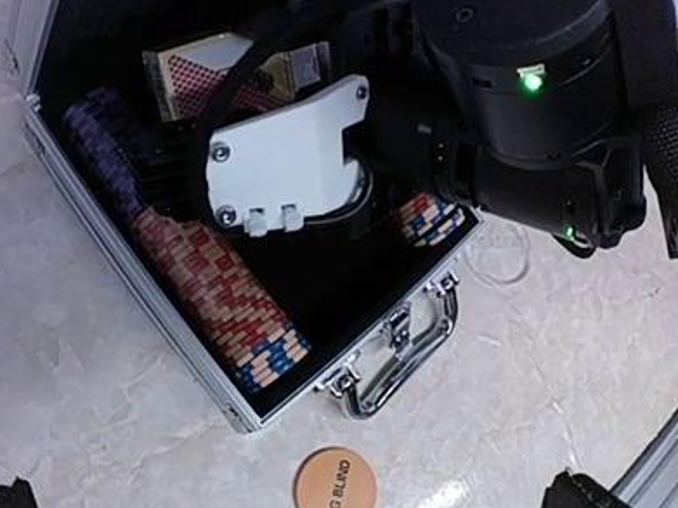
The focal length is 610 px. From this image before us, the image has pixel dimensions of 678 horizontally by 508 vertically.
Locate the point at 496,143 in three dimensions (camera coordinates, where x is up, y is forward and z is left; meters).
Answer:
(0.033, 0.180, -0.048)

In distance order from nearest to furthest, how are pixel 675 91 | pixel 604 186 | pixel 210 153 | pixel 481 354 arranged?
pixel 675 91
pixel 604 186
pixel 210 153
pixel 481 354

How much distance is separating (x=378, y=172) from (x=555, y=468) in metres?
0.27

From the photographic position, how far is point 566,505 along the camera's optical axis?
0.299 ft

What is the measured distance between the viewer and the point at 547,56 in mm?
139

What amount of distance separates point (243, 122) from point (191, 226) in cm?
9.4

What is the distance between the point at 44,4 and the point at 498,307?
338 mm

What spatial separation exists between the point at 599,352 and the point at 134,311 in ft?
1.13

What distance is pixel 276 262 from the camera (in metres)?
0.34

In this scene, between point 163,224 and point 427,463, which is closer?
point 163,224

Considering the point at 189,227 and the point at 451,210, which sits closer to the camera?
the point at 189,227

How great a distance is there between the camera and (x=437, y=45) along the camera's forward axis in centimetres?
15.4

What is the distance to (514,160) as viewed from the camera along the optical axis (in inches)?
7.25

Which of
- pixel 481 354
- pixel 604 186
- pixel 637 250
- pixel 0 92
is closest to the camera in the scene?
pixel 604 186

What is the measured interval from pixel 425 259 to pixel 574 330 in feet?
0.53

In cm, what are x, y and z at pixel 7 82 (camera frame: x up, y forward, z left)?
(10.0, 31.5, 19.4)

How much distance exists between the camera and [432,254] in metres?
0.37

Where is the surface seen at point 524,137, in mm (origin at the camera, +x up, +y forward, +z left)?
(33, 170, -54)

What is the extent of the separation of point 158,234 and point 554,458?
0.30 m

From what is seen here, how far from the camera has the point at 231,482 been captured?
29.9 cm

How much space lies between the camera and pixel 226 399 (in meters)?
0.29

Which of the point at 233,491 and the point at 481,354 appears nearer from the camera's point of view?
the point at 233,491

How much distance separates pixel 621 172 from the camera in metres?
0.18
